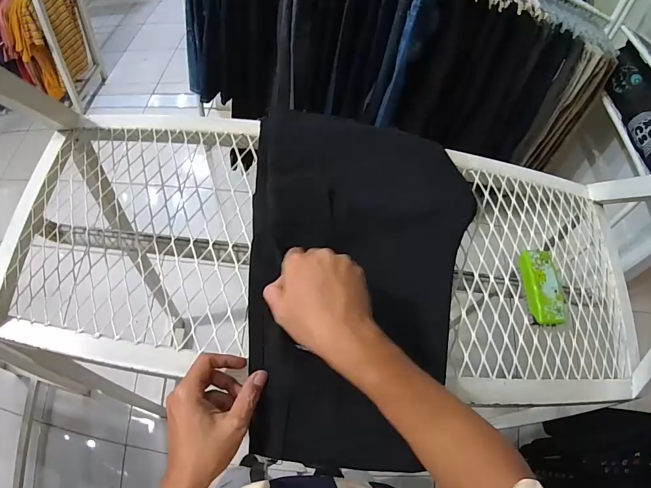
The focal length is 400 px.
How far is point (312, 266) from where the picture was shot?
36.1 centimetres

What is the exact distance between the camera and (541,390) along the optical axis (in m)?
0.442

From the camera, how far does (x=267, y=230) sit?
0.468 m

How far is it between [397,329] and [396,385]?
0.400 feet

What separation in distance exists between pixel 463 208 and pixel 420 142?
0.433ft

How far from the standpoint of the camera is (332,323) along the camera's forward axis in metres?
0.336

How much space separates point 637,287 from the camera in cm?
195.1

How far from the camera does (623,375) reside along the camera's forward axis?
1.544 feet

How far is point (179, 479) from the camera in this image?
30.3 centimetres

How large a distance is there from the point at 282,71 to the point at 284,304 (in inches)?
43.93

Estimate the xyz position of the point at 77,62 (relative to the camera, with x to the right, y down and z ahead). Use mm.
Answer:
(-1452, -1128, 1896)

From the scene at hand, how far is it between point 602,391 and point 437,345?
0.296m

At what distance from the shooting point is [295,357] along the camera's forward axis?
0.397m

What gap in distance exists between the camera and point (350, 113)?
1.419m

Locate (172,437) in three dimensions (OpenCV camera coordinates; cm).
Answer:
(-14.4, 18.2, 33.0)

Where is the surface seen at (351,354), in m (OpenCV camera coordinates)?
(0.022, 0.092, 0.326)
